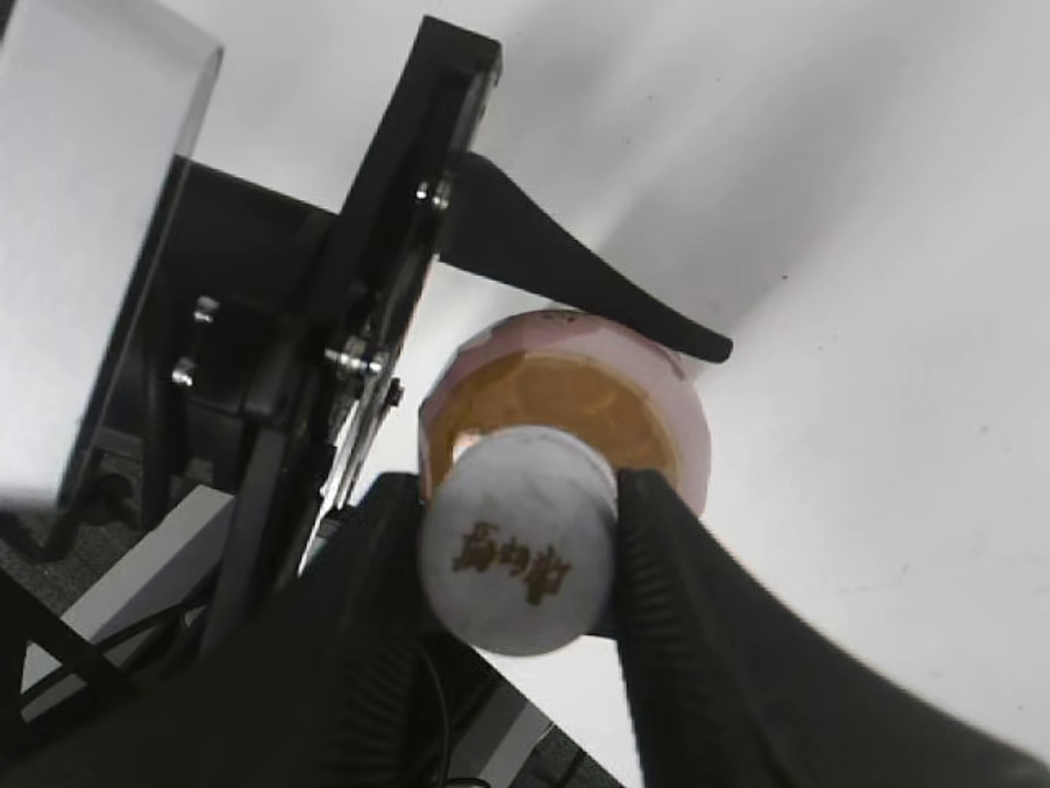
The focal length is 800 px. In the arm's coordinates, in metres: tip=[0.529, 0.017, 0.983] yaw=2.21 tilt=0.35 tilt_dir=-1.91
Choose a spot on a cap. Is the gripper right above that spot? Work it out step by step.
Cap: at (517, 563)
Where the gripper would land: (521, 532)
Error right in the image ≈ 0.001 m
Error up in the image ≈ 0.000 m
Image right, in the arm's axes = (cos(yaw), sin(yaw)) = (cos(2.21), sin(2.21)) = (-0.597, 0.803)
Image up, in the arm's axes = (-sin(yaw), cos(yaw)) = (-0.803, -0.597)
Move = error right × image right + error up × image up = 0.001 × (-0.597, 0.803) + 0.000 × (-0.803, -0.597) = (-0.001, 0.001) m
Goal = tip + move = (0.529, 0.017) + (-0.001, 0.001) = (0.528, 0.018) m
Length of the move = √((-0.001)² + 0.001²) = 0.001 m
Lined up (within 0.02 m)? 0.001 < 0.02, so yes
